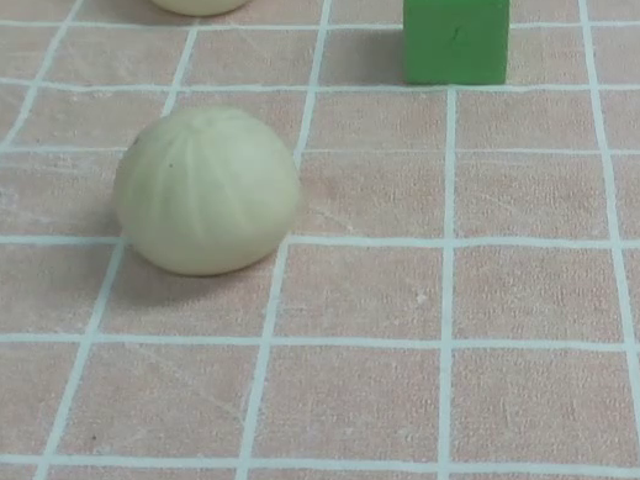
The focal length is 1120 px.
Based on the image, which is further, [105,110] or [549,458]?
[105,110]

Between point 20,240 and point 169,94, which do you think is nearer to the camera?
point 20,240

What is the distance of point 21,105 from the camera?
409 mm

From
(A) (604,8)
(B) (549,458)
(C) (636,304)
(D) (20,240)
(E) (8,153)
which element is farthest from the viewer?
(A) (604,8)

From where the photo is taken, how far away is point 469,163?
36.3 cm

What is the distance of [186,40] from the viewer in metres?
0.435

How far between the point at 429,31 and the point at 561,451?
16.7 cm

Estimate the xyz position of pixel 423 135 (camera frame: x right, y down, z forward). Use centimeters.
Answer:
(3.5, -3.5, 37.7)

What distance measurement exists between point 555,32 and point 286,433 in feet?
0.679

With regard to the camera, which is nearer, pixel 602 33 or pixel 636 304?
pixel 636 304

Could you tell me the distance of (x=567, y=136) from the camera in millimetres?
369

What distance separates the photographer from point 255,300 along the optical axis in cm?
32.4

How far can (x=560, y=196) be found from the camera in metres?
0.348

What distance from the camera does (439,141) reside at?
37.4 cm

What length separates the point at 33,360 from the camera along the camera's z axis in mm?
314

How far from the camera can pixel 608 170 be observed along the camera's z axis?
35.4 centimetres

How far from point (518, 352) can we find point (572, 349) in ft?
0.048

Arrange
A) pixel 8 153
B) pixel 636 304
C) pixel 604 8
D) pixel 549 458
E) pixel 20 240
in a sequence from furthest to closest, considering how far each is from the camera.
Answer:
pixel 604 8 → pixel 8 153 → pixel 20 240 → pixel 636 304 → pixel 549 458

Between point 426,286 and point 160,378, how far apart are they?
7.9 cm

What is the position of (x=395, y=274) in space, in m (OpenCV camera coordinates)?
(0.022, 0.010, 0.328)

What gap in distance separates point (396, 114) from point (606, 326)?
4.67 inches

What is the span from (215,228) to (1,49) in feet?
0.557

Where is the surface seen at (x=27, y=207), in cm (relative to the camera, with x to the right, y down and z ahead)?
(-9.4, -1.0, 36.5)
